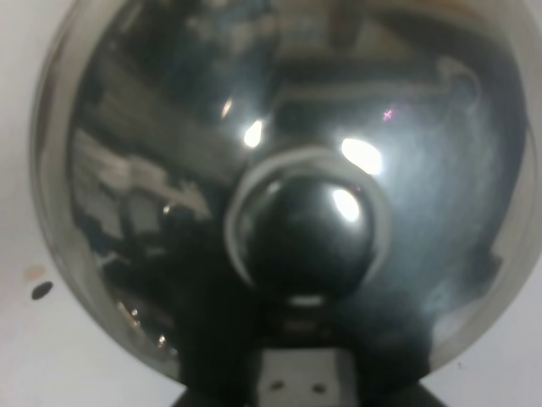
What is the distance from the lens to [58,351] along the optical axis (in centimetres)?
28.0

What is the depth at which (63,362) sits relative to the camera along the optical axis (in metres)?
0.29

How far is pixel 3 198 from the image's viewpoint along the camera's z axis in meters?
0.20

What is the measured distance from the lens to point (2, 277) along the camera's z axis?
8.87 inches

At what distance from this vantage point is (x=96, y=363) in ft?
1.00

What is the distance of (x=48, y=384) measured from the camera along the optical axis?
29.0 centimetres

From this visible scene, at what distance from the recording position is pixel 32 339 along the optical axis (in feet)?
0.86

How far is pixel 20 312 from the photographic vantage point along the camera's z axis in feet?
0.80

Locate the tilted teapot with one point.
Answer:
(297,194)
